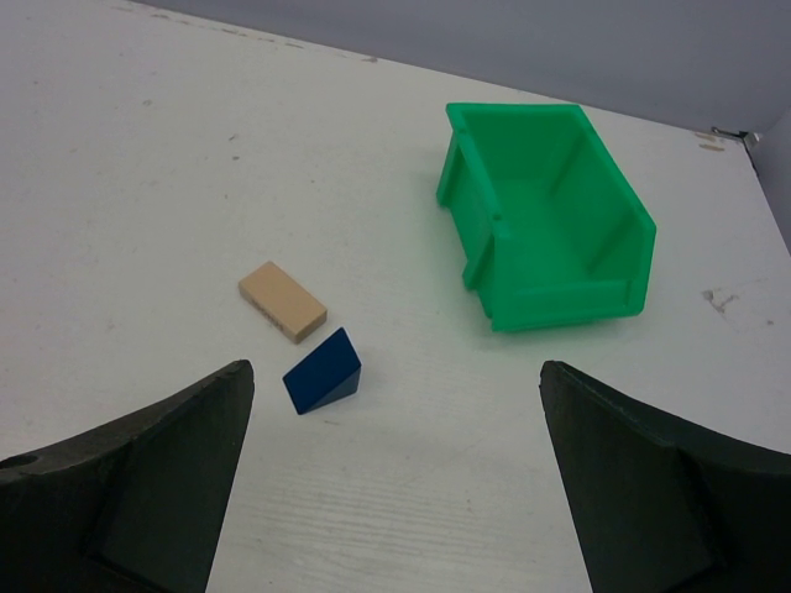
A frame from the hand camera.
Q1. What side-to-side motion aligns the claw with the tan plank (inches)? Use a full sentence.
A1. The horizontal offset in the image from the tool tip to the tan plank is 3.2 in to the left.

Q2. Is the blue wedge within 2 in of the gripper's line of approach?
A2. no

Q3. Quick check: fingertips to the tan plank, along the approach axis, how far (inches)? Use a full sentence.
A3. The fingertips would draw level with the tan plank after a forward move of 5.2 in.

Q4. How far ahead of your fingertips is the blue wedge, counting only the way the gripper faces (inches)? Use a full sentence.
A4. The forward offset of the blue wedge from the gripper's fingertips along the gripper's pointing direction is 3.0 in.

